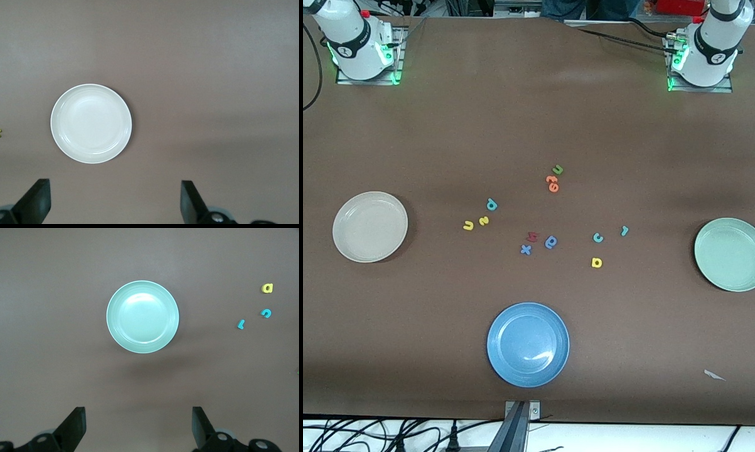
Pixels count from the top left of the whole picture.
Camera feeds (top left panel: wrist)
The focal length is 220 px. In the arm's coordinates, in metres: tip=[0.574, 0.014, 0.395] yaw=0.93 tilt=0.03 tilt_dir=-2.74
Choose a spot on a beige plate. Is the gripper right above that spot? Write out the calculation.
Beige plate: at (91, 124)
Spot straight below the gripper: (130, 113)
Error right in the image ≈ -0.098 m
Error up in the image ≈ -0.029 m
Image right, in the arm's axes = (cos(yaw), sin(yaw)) = (cos(0.93), sin(0.93)) = (0.598, 0.802)
Image up, in the arm's axes = (-sin(yaw), cos(yaw)) = (-0.802, 0.598)
Move = error right · image right + error up · image up = -0.098 · (0.598, 0.802) + (-0.029) · (-0.802, 0.598) = (-0.035, -0.096) m
New position = tip + move = (0.574, 0.014) + (-0.035, -0.096) = (0.539, -0.082) m
Length of the move = √((-0.035)² + (-0.096)²) = 0.102 m
Lined up (within 0.02 m)? 0.102 ≥ 0.02, so no
